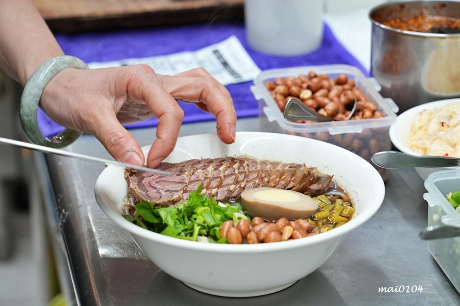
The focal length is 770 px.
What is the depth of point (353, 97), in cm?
72.6
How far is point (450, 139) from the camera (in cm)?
64.5
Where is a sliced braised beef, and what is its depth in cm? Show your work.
Position in the image: (222, 179)
Endpoints: (128, 183), (329, 175)
Size in pixels = sqrt((329 - 128)^2 + (183 - 175)^2) = 201 px
True size ≈ 15.3 cm
Depth = focal length * true size / size in pixels = 770 * 15.3 / 201 = 58.6 cm
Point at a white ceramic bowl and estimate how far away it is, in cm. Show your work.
Position in the image: (263, 256)
Endpoints: (136, 240), (382, 192)
Size in pixels = sqrt((382 - 136)^2 + (240 - 192)^2) = 251 px
True size ≈ 17.1 cm
Depth = focal length * true size / size in pixels = 770 * 17.1 / 251 = 52.5 cm
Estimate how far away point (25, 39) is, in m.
0.67
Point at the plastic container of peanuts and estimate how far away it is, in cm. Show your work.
Position in the image: (332, 132)
Endpoints: (253, 81), (388, 127)
Size in pixels = sqrt((388 - 253)^2 + (127 - 81)^2) = 143 px
True size ≈ 13.3 cm
Depth = focal length * true size / size in pixels = 770 * 13.3 / 143 = 71.6 cm
